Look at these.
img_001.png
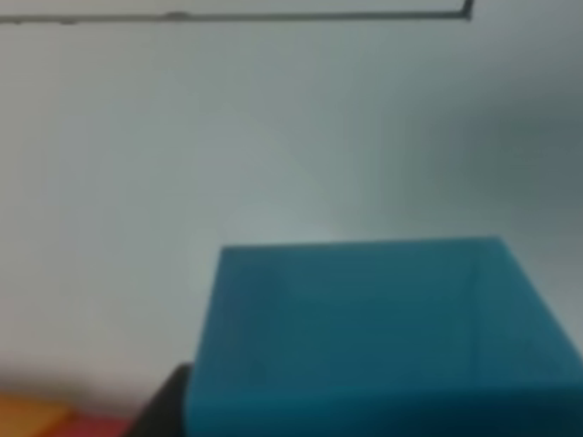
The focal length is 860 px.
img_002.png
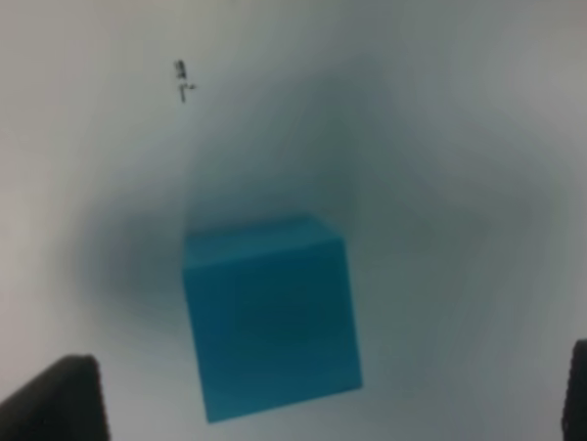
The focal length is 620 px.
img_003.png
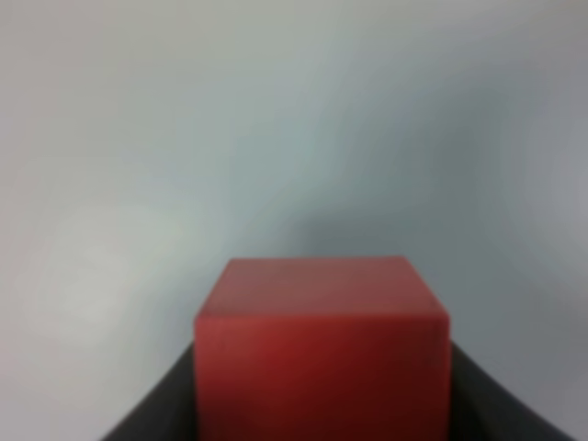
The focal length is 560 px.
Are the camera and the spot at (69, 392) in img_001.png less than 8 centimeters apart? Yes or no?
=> No
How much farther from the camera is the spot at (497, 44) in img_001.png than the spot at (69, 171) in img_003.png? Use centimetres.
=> 8.8 centimeters
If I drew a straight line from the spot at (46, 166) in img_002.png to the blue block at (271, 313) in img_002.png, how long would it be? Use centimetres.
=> Approximately 7.7 centimeters
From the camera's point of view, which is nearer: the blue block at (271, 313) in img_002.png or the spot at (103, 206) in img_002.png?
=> The blue block at (271, 313) in img_002.png
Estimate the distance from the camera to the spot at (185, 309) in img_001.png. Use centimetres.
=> Approximately 29.0 centimeters
